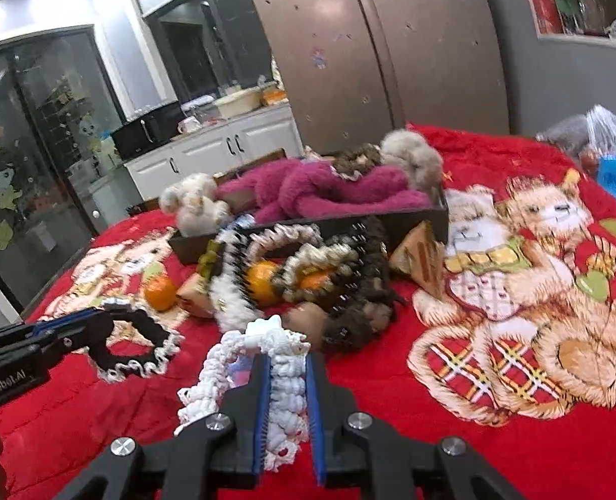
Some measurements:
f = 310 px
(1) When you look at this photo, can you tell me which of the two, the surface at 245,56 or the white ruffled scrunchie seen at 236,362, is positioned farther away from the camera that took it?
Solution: The surface at 245,56
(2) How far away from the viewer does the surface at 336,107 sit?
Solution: 1.150 meters
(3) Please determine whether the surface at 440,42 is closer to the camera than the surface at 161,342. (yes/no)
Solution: No
